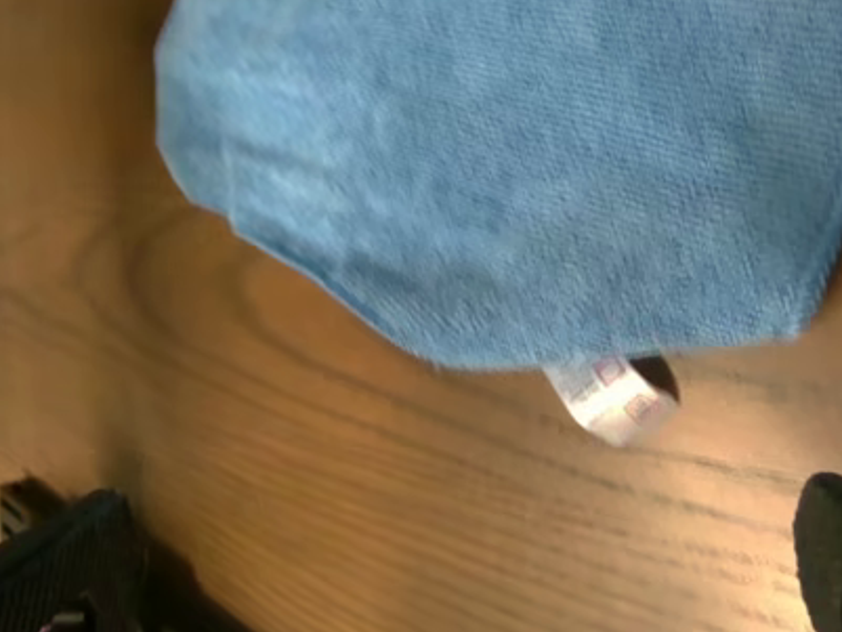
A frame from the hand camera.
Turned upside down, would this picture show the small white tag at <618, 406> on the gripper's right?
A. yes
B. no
B. no
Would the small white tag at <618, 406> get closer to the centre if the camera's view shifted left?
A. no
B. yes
A. no
